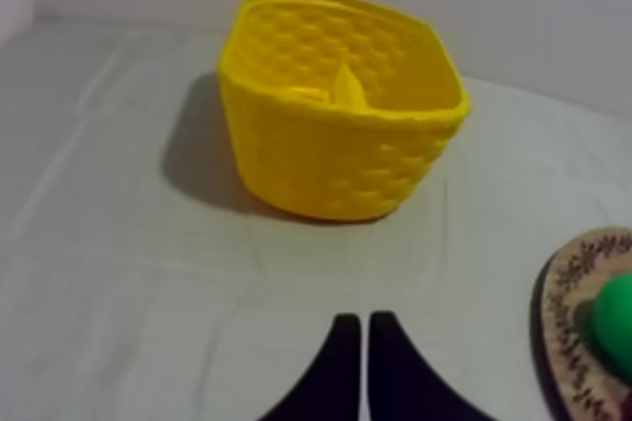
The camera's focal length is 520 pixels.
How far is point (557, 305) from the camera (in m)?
0.396
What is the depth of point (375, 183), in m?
0.400
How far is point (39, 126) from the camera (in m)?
0.446
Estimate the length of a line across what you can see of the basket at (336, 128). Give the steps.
Real size ≈ 18.0 cm
Opposite edges: (217, 74), (447, 143)
Size in pixels = √((447 − 217)² + (143 − 74)²) = 240 px
